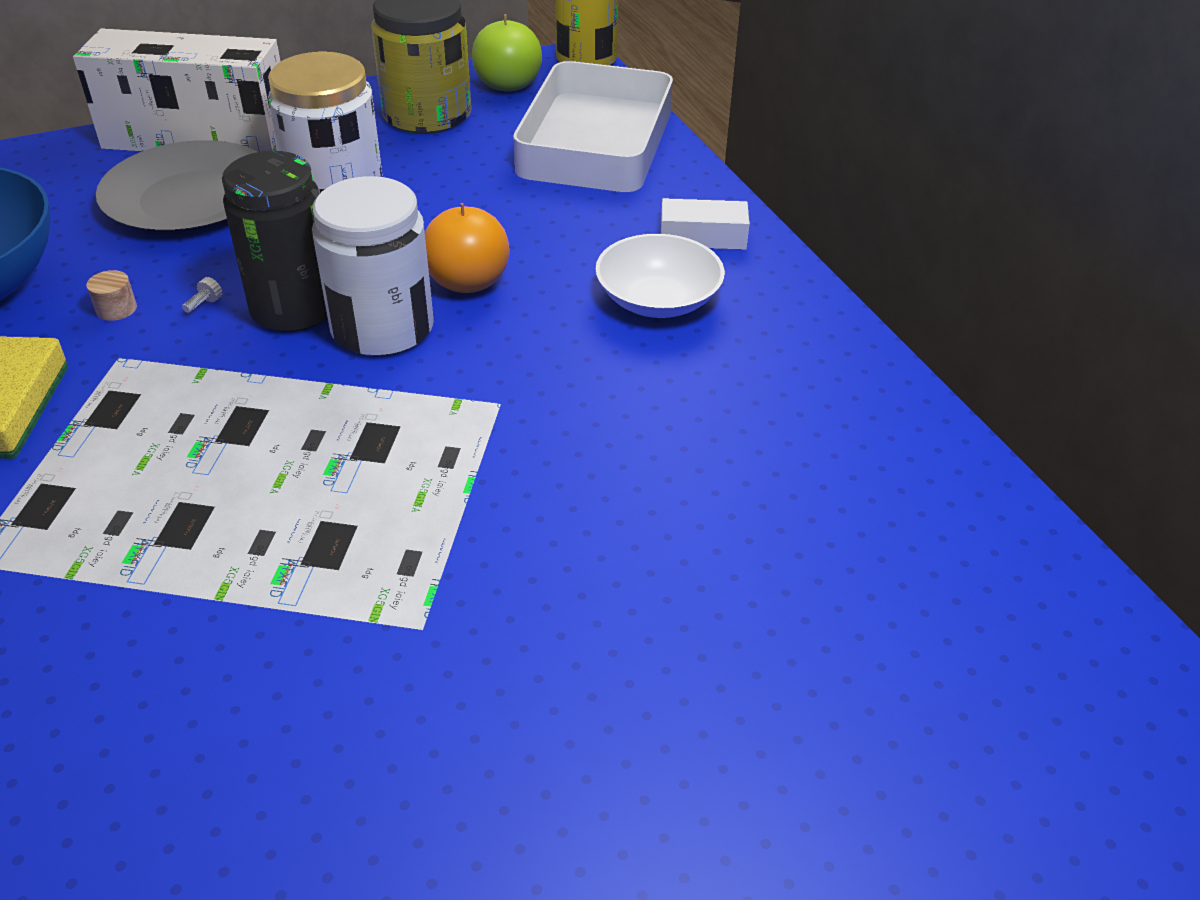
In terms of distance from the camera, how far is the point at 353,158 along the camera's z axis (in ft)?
3.304

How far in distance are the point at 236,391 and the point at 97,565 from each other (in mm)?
176

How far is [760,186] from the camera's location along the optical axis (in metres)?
1.444

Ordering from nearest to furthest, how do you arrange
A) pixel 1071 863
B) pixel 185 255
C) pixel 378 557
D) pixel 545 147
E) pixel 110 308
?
1. pixel 1071 863
2. pixel 378 557
3. pixel 110 308
4. pixel 185 255
5. pixel 545 147

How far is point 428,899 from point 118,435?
0.422 metres

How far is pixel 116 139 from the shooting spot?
110.1cm

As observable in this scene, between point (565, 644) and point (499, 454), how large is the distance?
0.561ft

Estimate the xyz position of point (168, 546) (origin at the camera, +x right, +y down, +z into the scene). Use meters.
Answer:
(-0.277, 0.062, 0.745)

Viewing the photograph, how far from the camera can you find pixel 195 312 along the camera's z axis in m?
0.925

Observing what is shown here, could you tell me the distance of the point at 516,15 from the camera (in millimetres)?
1528

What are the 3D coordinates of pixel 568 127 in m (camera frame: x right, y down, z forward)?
(-0.031, -0.319, 1.148)

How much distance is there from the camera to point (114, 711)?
25.78 inches

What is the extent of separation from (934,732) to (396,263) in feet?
1.571

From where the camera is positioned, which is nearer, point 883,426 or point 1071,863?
point 1071,863

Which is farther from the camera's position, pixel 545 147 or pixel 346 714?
pixel 545 147

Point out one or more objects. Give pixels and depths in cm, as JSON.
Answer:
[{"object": "jar", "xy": [422, 64], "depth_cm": 108.6}, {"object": "box", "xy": [177, 88], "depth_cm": 105.8}]

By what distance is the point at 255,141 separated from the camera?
1.087 meters

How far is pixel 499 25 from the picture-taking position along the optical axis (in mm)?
1170
